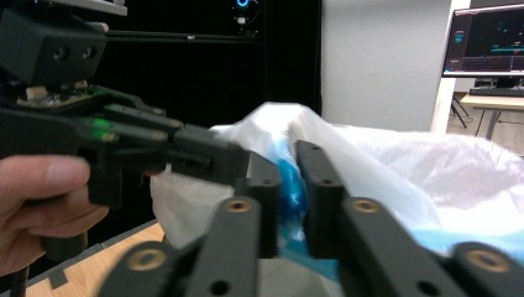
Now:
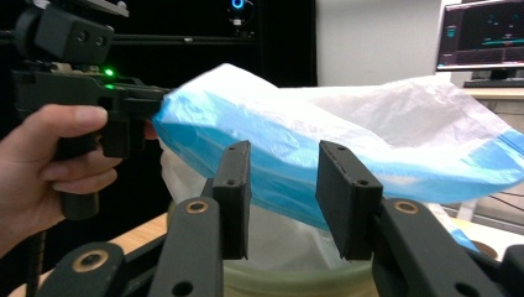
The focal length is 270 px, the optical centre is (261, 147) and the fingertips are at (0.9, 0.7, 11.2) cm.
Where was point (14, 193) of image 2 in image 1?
out of view
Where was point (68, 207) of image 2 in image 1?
[49, 248]
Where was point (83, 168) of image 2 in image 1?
[64, 213]
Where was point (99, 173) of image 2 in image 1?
[85, 214]
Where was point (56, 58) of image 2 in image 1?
[23, 82]
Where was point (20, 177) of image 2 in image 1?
out of view
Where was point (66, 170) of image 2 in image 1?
[42, 217]
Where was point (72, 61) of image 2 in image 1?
[47, 83]
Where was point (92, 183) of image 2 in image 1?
[77, 225]
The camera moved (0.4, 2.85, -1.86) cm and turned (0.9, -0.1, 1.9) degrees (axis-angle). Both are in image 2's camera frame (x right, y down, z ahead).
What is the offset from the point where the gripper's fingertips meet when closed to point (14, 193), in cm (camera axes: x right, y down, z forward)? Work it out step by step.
Match in image 1: out of view, so can't triangulate
Estimated depth ≈ 17.7 cm
Right of the camera ≈ -16.4 cm
Down from the camera ≈ 3.0 cm
From the fingertips = (right, down, depth) - fingertips = (-16.4, 3.0, 17.7) - (0.9, 0.7, 11.2) = (-17.3, 2.3, 6.5) cm
Between the fingers? no
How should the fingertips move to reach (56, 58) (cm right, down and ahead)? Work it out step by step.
Match in image 1: (23, 82)
Lens distortion: small
Without the rotation = (23, 82) rotated by (-0.9, 0.1, -1.9) degrees = (23, 94)
Parallax in y = 94 - 58 = 36 px
Pixels from centre = 94 - 147 = -53 px
Depth = (focal length · move down - pixels from centre · move ahead) / parallax = (270 · 2.85 - (-53) · (-1.86)) / 36 = (769.5 - 98.58) / 36 = 670.92 / 36 = 18.6 cm
Right of the camera ≈ -14.3 cm
Down from the camera ≈ -6.2 cm
From the fingertips = (right, down, depth) - fingertips = (-14.3, -6.2, 18.6) - (0.9, 0.7, 11.2) = (-15.2, -6.9, 7.4) cm
Between the fingers? no
